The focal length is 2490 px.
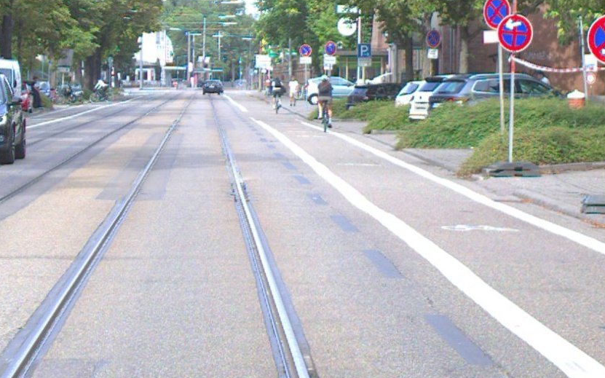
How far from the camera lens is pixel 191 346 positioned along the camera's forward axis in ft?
46.5

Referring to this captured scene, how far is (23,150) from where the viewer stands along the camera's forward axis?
4499 cm

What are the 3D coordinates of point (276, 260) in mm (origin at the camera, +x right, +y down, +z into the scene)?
(-222, 597, 20966)

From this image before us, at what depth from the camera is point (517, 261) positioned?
21264 mm

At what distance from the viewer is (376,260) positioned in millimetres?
21086

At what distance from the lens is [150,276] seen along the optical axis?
19.0 m

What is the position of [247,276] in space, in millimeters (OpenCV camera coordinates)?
(-423, 663, 19092)

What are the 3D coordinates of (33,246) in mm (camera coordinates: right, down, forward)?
(-2405, 515, 22291)

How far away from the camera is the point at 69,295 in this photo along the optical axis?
17454 mm

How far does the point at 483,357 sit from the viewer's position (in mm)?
13983

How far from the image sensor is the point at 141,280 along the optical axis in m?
18.8

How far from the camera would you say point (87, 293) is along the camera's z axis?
17819mm
